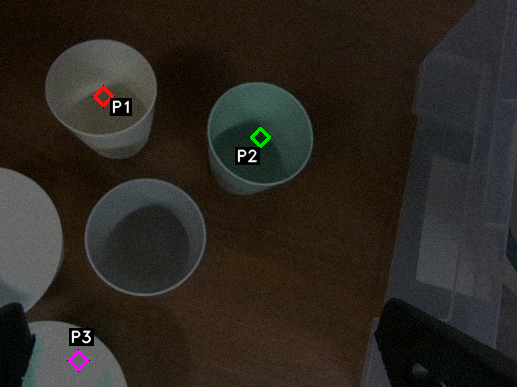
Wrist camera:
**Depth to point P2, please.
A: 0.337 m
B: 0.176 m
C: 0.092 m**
A

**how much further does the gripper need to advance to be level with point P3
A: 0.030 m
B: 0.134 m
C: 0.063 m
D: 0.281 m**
B

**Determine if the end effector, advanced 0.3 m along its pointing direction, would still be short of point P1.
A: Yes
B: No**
B

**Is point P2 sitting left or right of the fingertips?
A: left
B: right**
B

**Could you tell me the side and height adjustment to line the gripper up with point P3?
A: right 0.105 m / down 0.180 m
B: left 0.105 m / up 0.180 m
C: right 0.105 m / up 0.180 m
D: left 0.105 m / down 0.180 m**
D

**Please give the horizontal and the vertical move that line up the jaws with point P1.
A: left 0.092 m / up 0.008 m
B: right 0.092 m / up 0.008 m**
A

